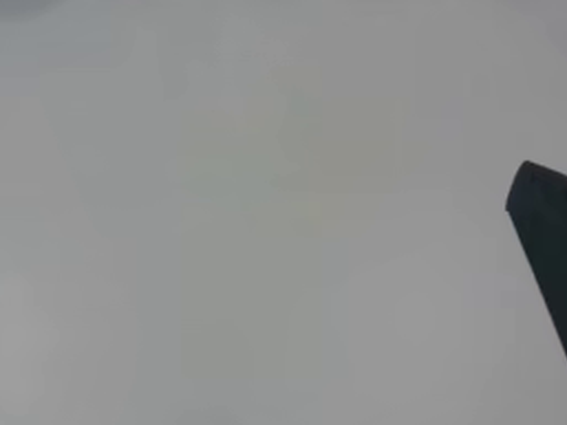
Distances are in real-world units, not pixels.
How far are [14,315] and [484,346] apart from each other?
178 millimetres

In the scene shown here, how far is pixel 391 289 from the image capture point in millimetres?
294

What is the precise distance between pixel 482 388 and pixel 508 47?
236mm

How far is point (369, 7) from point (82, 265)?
0.865 ft

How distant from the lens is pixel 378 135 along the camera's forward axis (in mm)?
365

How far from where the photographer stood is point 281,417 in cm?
24.8

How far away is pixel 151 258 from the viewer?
0.957 ft

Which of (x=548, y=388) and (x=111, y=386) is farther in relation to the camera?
(x=548, y=388)

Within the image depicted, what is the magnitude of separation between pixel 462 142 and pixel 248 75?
116 millimetres

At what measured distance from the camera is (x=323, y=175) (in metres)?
0.340

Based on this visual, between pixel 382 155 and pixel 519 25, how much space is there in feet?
0.526

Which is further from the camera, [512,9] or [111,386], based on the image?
[512,9]

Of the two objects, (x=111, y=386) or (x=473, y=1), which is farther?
(x=473, y=1)

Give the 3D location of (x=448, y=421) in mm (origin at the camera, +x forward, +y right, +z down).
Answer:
(255, 55, 72)

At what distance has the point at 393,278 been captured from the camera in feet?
0.981

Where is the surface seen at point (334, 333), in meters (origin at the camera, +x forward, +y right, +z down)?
(0.276, 0.018, 0.046)

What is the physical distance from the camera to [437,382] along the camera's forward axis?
0.872ft

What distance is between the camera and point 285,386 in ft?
0.844

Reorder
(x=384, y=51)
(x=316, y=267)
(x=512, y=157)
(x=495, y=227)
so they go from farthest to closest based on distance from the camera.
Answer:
(x=384, y=51), (x=512, y=157), (x=495, y=227), (x=316, y=267)

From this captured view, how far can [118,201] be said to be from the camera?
313 millimetres

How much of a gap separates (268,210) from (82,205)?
8.3 cm

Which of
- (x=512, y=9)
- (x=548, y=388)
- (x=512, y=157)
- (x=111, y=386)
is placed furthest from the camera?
(x=512, y=9)

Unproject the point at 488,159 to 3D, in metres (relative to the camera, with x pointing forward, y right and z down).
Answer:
(0.359, 0.096, -0.025)
